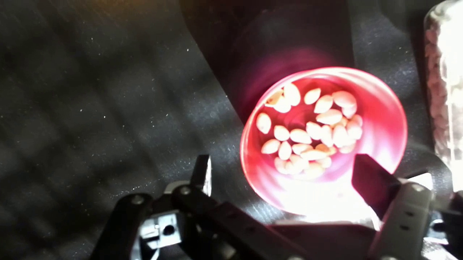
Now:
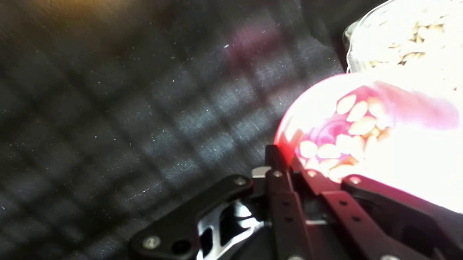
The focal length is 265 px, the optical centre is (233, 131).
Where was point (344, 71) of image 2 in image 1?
[417, 69]
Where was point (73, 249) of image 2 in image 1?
[41, 245]
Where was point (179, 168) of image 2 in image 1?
[181, 166]
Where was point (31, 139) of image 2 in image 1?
[0, 102]
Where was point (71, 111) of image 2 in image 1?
[54, 72]
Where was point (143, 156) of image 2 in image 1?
[138, 145]
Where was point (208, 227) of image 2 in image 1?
on the gripper
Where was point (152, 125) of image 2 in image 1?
[154, 106]
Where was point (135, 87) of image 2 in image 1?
[138, 51]
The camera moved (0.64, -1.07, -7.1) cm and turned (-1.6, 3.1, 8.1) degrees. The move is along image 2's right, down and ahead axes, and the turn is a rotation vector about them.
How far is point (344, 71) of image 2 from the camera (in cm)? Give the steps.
Same point in image 1: (417, 69)
Lens distortion: small
With the camera's turn undone = (417, 69) rotated by (1.6, -3.1, -8.1) degrees = (387, 40)
Disparity in x = 387 − 344 = 43 px
Pixels from centre = 387 − 233 = 154 px
Depth = (focal length × move right − pixels from centre × move ahead) ÷ disparity = (265 × 0.64 − 154 × (-7.1)) ÷ 43 = (169.6 − (-1093.4)) ÷ 43 = 1263 ÷ 43 = 29.4 cm
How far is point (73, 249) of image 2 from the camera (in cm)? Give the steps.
Same point in image 1: (41, 245)
Lens distortion: small
With the camera's turn undone = (41, 245) rotated by (1.6, -3.1, -8.1) degrees = (39, 268)
Disparity in x = 39 − 73 = -34 px
Pixels from centre = 39 − 233 = -194 px
Depth = (focal length × move right − pixels from centre × move ahead) ÷ disparity = (265 × 0.64 − (-194) × (-7.1)) ÷ (-34) = (169.6 − 1377.4) ÷ (-34) = -1207.8 ÷ (-34) = 35.5 cm
